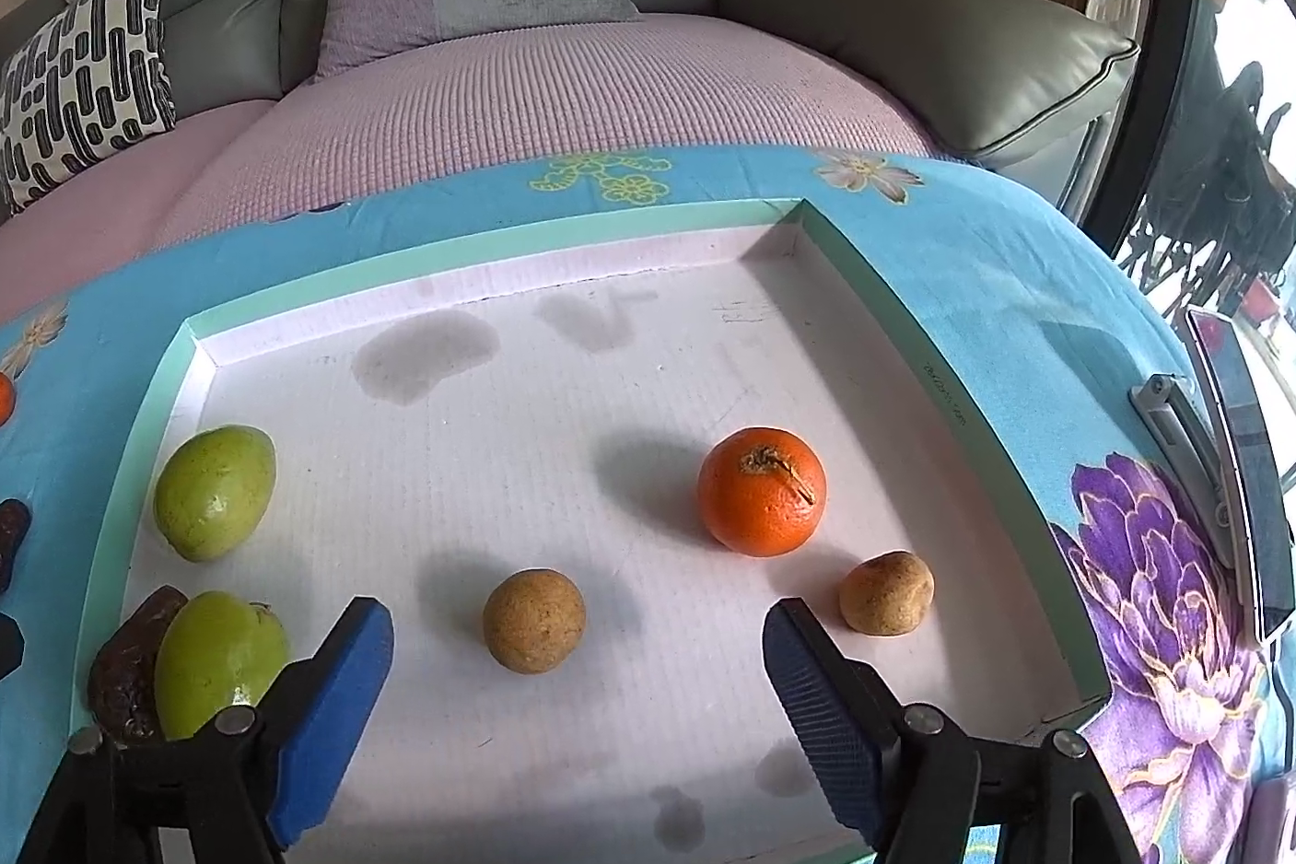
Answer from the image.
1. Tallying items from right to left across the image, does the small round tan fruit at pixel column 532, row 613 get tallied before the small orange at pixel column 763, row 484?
No
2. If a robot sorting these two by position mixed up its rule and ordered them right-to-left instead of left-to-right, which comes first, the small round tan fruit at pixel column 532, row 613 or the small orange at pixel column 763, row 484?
The small orange
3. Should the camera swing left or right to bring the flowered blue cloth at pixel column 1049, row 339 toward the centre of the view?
Right
